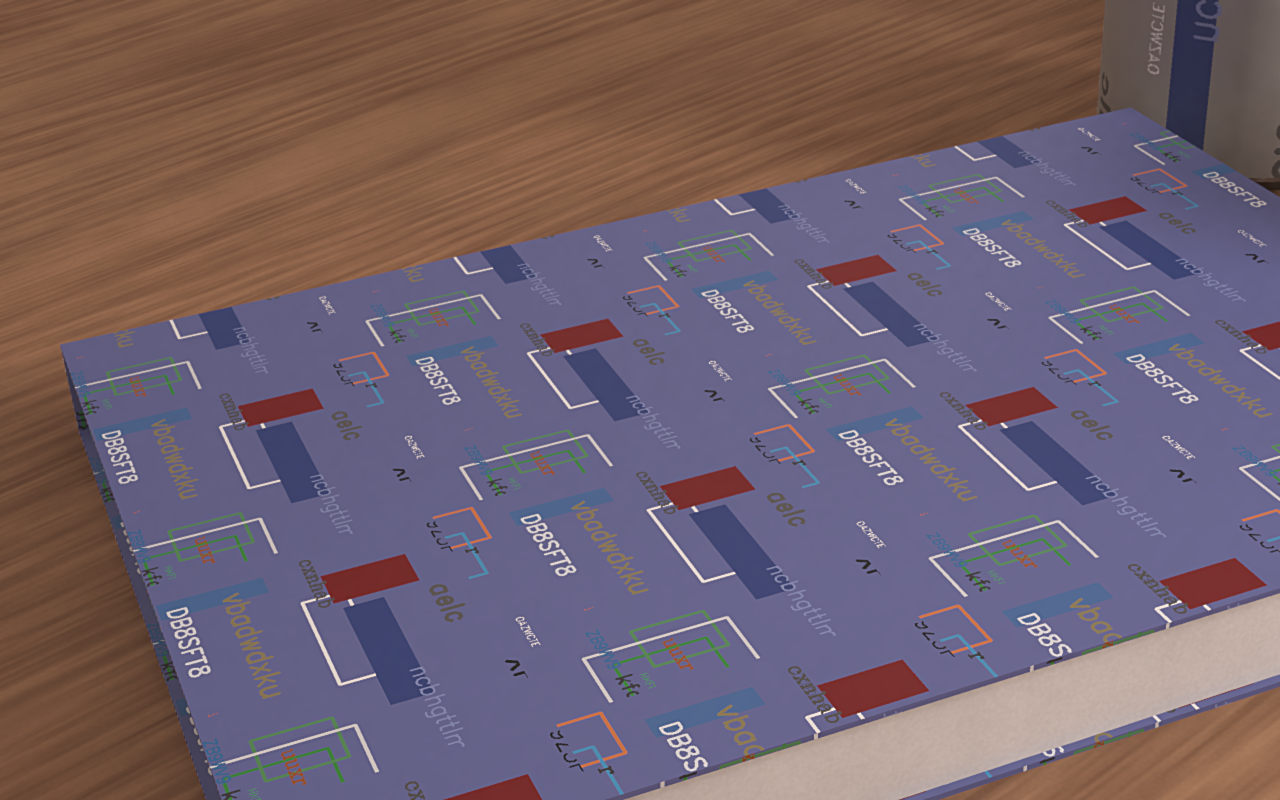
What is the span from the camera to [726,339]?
0.378 meters

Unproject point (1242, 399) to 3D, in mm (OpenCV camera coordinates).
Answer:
(103, 0, 352)

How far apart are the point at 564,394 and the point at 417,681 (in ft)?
0.267

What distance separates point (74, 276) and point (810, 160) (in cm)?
17.2

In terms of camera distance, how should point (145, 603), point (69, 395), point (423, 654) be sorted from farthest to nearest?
point (69, 395)
point (145, 603)
point (423, 654)

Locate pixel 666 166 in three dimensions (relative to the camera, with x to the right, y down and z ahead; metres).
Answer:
(0.006, -0.056, 0.491)

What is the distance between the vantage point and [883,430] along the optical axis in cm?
34.8

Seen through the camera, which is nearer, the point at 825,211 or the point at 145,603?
the point at 145,603

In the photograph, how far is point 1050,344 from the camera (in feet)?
1.216

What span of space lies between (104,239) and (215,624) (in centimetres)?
18.6

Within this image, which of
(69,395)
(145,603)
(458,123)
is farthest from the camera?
(458,123)

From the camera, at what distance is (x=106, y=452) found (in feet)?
1.159

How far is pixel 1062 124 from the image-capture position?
17.87 inches

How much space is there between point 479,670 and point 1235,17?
0.796 feet

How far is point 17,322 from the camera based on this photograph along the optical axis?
0.438 meters

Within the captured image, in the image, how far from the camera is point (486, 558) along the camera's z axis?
321 millimetres

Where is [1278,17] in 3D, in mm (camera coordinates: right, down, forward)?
(137, -82, 440)

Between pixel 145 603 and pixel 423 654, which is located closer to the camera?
pixel 423 654

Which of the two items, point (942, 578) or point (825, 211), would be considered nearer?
point (942, 578)

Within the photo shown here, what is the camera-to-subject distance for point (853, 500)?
330mm

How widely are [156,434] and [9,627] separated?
0.134 ft

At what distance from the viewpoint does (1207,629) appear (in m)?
0.306
